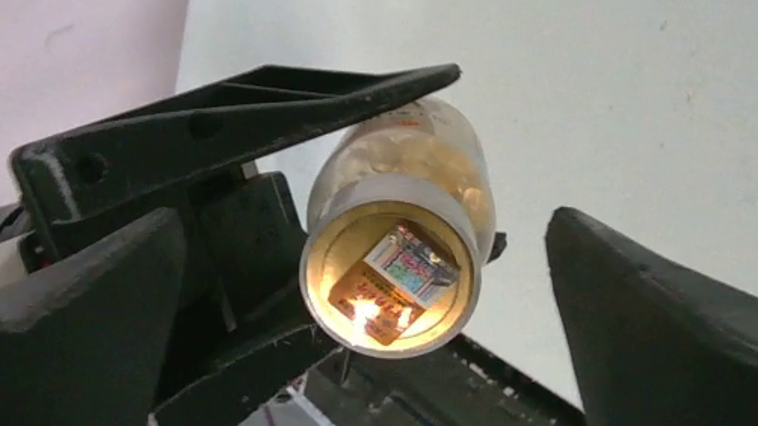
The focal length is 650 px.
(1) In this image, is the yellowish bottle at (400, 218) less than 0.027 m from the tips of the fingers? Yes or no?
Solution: Yes
